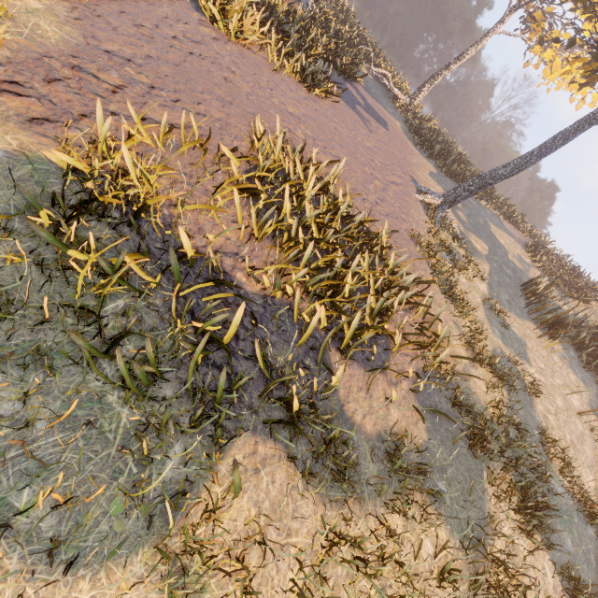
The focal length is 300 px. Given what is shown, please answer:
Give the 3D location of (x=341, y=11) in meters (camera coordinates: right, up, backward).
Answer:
(3.82, 25.81, -26.86)

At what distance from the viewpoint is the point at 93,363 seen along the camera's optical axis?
2.77 metres

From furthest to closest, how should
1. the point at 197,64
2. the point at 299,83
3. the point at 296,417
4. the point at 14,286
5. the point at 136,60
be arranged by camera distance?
the point at 299,83 → the point at 197,64 → the point at 136,60 → the point at 296,417 → the point at 14,286

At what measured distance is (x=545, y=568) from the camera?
5484 mm

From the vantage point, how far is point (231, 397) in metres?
3.49

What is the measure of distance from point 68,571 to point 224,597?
4.47 feet

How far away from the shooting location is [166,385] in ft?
10.8

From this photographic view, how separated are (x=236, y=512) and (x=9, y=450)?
2061 millimetres

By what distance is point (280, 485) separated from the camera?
3510mm

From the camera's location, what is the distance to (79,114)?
4602mm

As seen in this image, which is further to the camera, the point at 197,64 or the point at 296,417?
the point at 197,64

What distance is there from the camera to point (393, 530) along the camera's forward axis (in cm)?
383

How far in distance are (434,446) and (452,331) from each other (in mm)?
3947

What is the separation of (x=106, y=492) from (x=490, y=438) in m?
7.39

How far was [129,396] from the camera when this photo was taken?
9.46 ft

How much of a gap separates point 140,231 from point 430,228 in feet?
36.7

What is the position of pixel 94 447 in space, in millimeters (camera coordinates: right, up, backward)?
(-1830, -1327, -2680)

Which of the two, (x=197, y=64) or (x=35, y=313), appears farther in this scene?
(x=197, y=64)

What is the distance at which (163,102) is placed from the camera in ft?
19.6

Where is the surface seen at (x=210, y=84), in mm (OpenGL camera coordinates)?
(-2168, 5264, -7340)

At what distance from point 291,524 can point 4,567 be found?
2447 millimetres

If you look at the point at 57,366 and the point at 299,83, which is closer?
the point at 57,366

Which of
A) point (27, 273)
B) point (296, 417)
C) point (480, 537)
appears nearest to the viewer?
point (27, 273)
